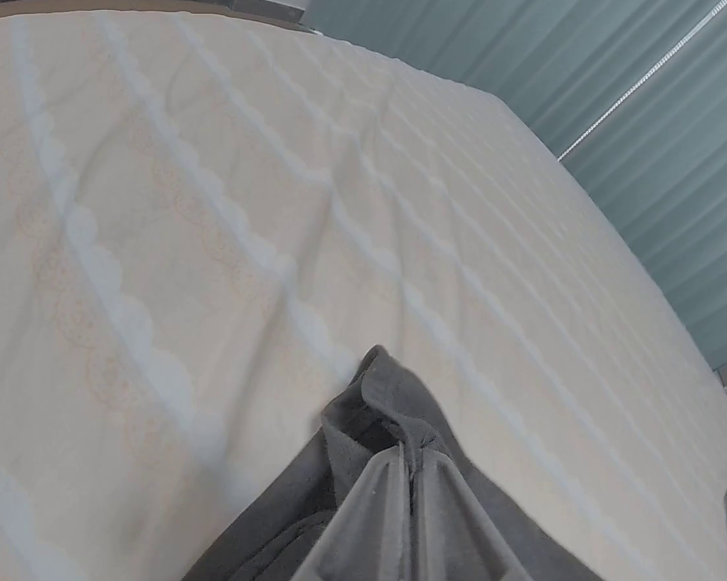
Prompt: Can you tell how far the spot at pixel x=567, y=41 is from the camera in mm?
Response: 1013 millimetres

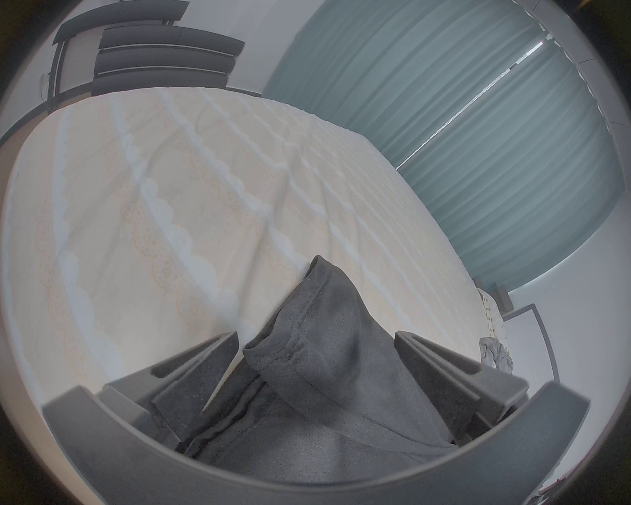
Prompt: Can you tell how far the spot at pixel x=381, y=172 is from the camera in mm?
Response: 605 millimetres

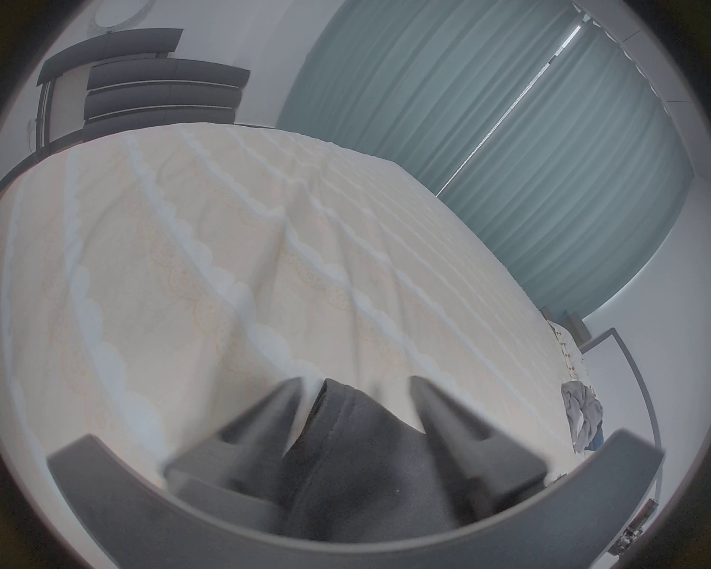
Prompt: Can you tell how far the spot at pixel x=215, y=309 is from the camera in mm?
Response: 91 millimetres

